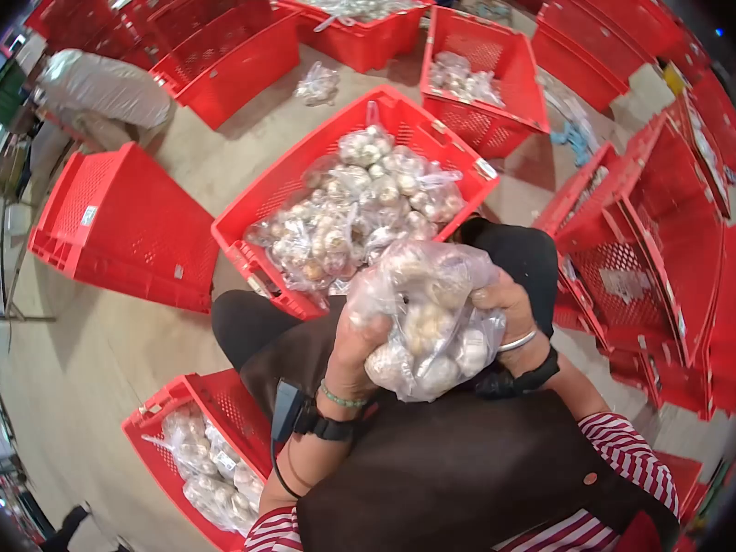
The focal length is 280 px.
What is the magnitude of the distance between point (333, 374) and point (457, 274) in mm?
153

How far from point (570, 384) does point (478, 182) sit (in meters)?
0.54

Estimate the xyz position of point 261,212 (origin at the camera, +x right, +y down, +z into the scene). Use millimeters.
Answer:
(-292, -176, 723)

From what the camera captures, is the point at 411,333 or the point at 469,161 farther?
the point at 469,161

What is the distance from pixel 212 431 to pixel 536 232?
96.1 cm

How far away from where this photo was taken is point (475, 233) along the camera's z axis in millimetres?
936

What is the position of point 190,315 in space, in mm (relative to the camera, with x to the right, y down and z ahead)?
(-622, 137, 843)

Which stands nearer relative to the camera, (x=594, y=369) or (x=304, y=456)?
(x=304, y=456)

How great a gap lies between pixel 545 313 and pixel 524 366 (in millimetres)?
229

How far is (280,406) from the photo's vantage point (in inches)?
10.39

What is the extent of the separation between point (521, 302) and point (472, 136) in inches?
34.01

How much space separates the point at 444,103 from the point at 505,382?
0.78 meters

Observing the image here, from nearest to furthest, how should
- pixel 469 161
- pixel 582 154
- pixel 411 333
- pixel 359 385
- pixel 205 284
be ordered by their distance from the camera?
pixel 411 333
pixel 359 385
pixel 469 161
pixel 205 284
pixel 582 154

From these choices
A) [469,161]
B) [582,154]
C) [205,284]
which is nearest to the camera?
[469,161]

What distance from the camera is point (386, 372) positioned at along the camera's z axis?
9.46 inches

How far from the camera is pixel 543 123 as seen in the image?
0.70 metres

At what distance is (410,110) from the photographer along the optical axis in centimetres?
65.9

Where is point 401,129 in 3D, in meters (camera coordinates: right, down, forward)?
(0.107, -0.453, 0.785)

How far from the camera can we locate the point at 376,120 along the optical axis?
72.7 centimetres

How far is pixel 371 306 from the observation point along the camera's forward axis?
24.4 centimetres

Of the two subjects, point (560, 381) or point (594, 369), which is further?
point (594, 369)

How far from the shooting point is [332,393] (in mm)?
276

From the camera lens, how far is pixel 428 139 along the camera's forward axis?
0.68 metres
